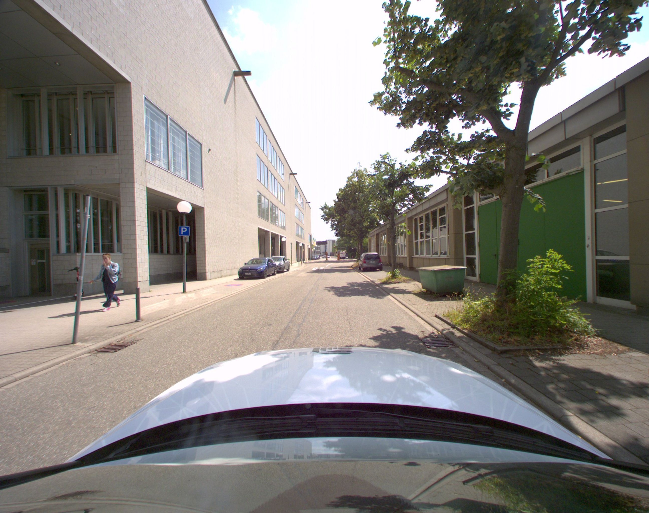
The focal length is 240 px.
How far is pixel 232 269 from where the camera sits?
2001cm

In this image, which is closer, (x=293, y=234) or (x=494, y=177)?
(x=494, y=177)

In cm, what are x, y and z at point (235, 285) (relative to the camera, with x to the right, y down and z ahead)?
(-506, 163, 1317)

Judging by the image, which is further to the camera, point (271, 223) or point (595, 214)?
point (271, 223)

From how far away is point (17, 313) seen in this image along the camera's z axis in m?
7.21

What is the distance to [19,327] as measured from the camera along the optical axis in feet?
18.6

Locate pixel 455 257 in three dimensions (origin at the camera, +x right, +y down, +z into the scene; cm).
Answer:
(635, 11, 1225)

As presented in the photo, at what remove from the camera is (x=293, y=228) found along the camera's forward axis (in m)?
50.5

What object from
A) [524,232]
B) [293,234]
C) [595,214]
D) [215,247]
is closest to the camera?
[595,214]

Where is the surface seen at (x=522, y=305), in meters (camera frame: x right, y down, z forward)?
(3.18, 0.82, 3.99)

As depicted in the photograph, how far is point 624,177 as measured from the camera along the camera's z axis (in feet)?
16.3

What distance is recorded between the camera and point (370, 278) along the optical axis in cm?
1431

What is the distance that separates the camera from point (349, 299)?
8.15m

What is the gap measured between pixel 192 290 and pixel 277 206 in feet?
88.4

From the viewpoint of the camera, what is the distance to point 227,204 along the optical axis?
1946 cm

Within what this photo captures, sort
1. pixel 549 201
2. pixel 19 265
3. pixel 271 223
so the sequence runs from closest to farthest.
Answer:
pixel 549 201
pixel 19 265
pixel 271 223

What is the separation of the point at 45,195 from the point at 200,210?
663 cm

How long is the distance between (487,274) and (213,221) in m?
16.7

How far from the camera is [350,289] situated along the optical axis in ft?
34.5

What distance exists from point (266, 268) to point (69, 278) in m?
9.37

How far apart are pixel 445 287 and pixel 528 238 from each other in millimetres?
3316

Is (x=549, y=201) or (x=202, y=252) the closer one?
(x=549, y=201)

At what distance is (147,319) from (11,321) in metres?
3.43
